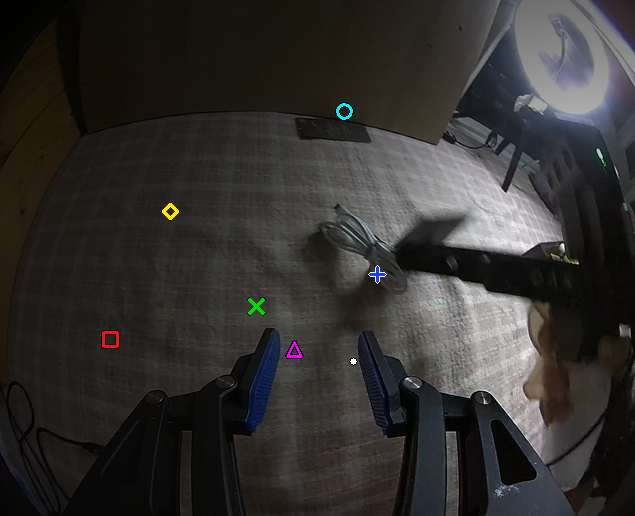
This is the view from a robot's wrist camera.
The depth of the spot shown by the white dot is 174 mm.
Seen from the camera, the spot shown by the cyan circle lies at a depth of 292 mm.
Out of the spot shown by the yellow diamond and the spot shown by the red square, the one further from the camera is the spot shown by the yellow diamond.
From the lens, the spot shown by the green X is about 175 mm away.
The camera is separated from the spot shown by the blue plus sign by 187 mm.
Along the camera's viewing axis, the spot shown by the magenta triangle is 168 mm out.
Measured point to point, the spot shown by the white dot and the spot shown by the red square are 192 mm apart.
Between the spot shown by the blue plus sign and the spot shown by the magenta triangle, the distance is 85 mm.
